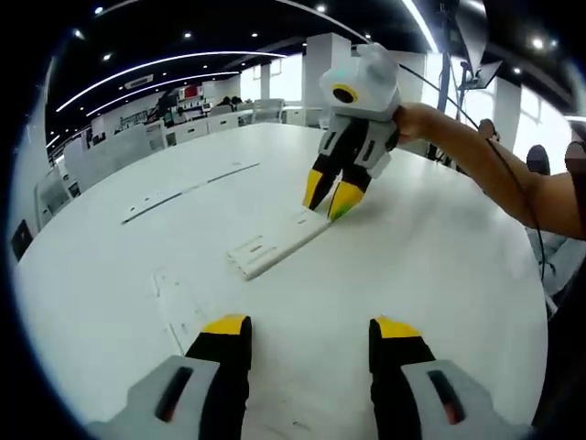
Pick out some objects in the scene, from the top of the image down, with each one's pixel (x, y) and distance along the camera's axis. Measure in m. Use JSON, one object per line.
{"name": "white office chair", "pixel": [224, 109], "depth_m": 3.103}
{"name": "white office chair", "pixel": [267, 110], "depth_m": 2.137}
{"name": "white cabinet", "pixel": [293, 116], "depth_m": 2.574}
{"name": "white cabinet", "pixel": [226, 121], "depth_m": 1.944}
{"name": "white cabinet", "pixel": [187, 131], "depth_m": 1.678}
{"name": "white plastic strip", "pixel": [267, 248], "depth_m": 0.182}
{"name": "white plastic strip", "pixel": [182, 316], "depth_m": 0.119}

